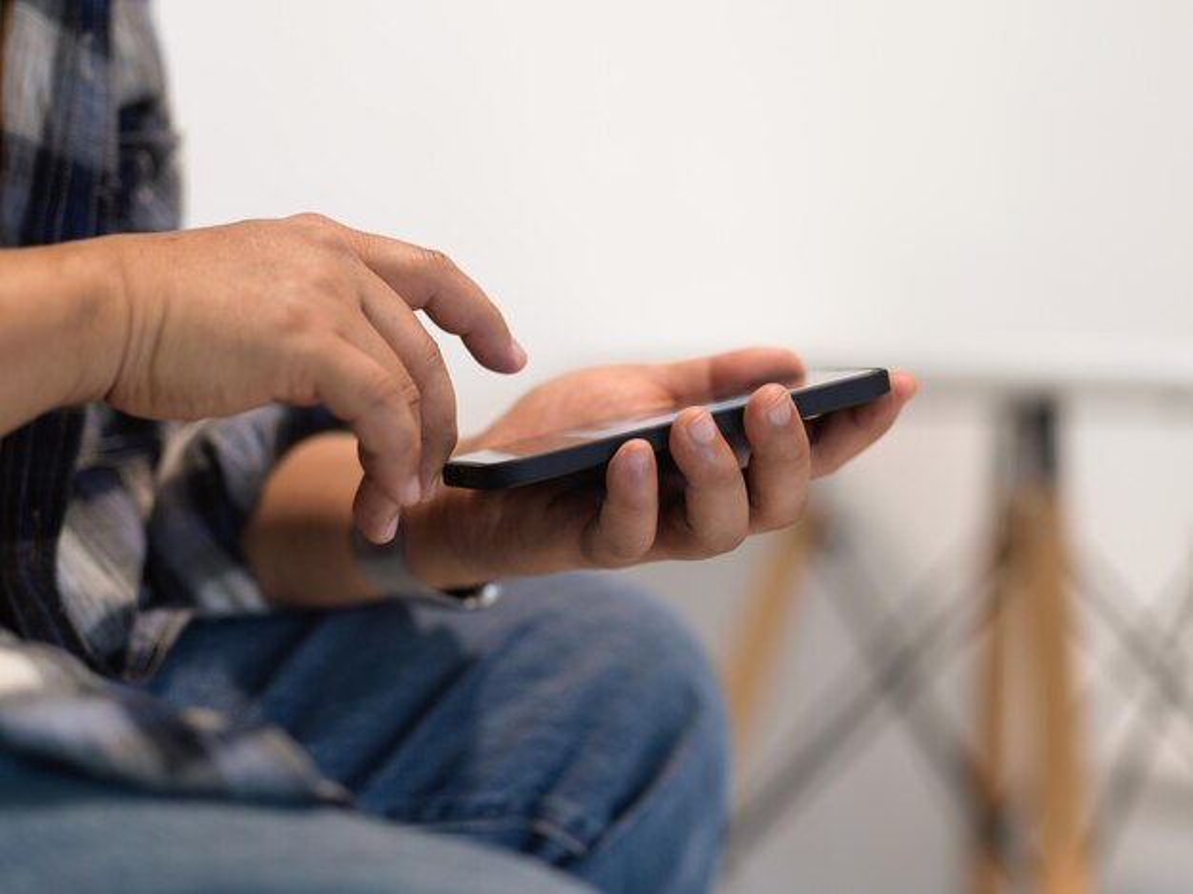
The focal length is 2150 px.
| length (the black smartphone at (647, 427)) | 14 cm. |
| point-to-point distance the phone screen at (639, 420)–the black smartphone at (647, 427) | 4 cm. |
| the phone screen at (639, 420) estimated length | 13 cm. |
